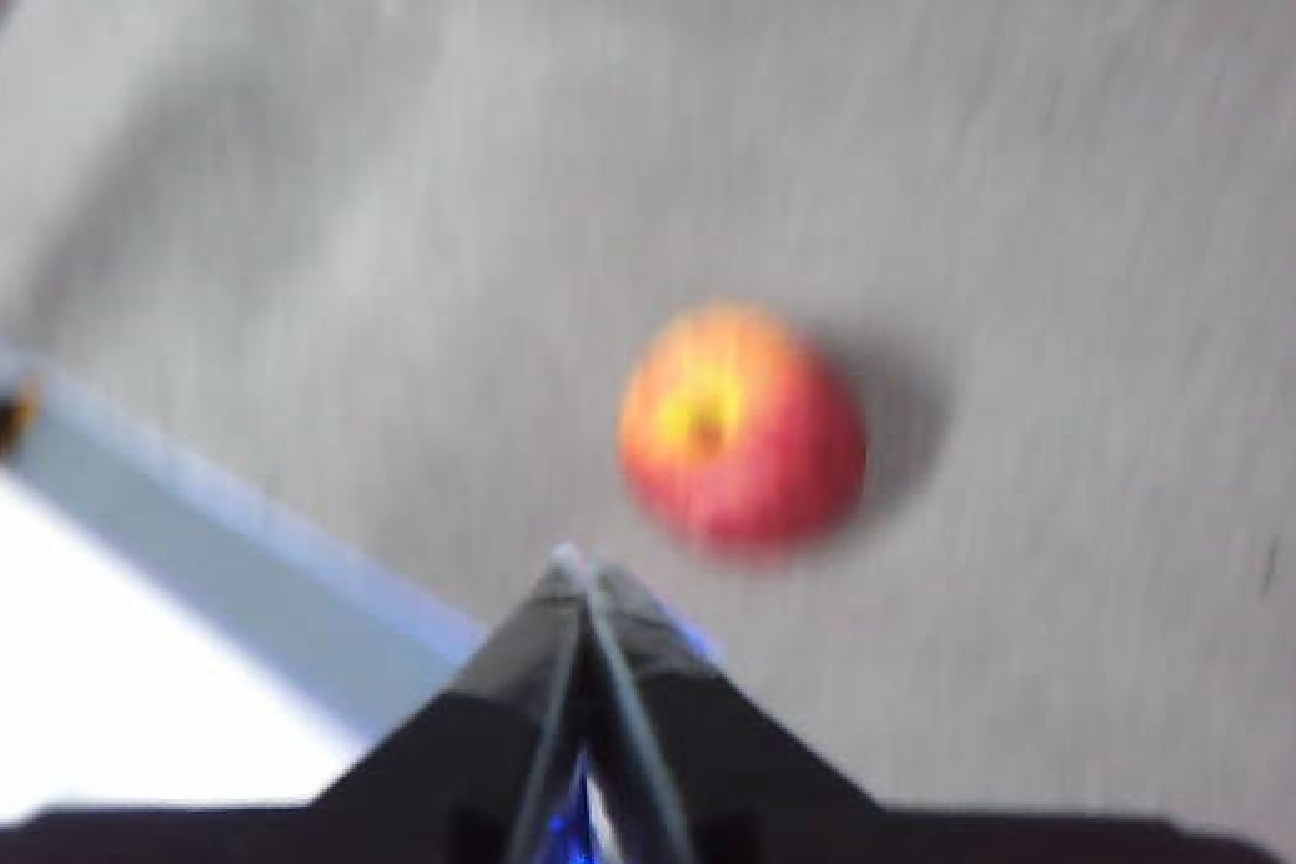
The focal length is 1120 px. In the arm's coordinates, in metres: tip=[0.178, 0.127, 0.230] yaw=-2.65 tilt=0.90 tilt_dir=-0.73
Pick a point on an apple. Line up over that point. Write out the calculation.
Apple: at (742, 438)
Going straight down, the gripper lands at: (893, 792)
Gap right in the picture ≈ -0.021 m
Gap up in the picture ≈ 0.086 m
Picture right, in the arm's axes = (cos(yaw), sin(yaw)) = (cos(-2.65), sin(-2.65)) = (-0.882, -0.472)
Picture up, in the arm's axes = (-sin(yaw), cos(yaw)) = (0.472, -0.882)
Move = gap right × picture right + gap up × picture up = -0.021 × (-0.882, -0.472) + 0.086 × (0.472, -0.882) = (0.059, -0.066) m
Target = tip + move = (0.178, 0.127) + (0.059, -0.066) = (0.237, 0.061) m
Length of the move = √(0.059² + (-0.066)²) = 0.089 m
Lined up to begin with (within 0.02 m)? 0.089 ≥ 0.02, so no
